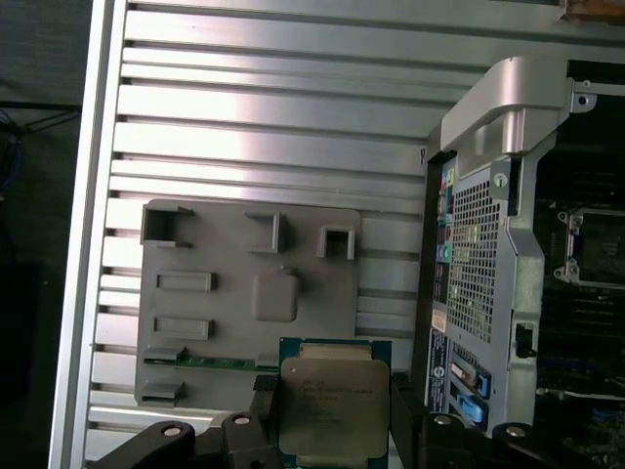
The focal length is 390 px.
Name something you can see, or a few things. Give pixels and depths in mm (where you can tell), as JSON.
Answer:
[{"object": "narrow green memory stick", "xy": [200, 362], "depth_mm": 372}, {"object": "grey parts tray", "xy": [244, 294]}]

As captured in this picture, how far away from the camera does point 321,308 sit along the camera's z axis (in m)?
0.390

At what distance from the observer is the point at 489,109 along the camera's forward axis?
0.802 ft

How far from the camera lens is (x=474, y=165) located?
0.989 ft

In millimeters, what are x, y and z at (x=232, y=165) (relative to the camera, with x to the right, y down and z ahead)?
(-80, -76, 402)

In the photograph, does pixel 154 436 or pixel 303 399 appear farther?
pixel 303 399

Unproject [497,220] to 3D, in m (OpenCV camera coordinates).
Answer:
(0.123, -0.012, 0.254)

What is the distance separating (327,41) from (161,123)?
0.637 feet

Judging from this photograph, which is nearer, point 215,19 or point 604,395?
point 604,395

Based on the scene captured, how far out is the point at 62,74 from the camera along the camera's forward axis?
4.249 feet

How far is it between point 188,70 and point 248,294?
0.794ft

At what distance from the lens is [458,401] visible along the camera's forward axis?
32.0 centimetres

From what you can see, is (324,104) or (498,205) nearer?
(498,205)

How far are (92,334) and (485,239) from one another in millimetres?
384

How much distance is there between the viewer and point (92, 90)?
1.325 ft

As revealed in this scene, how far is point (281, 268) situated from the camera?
39.0 centimetres

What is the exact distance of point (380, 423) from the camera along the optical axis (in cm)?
15.0

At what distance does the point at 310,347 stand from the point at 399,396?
4.0 cm
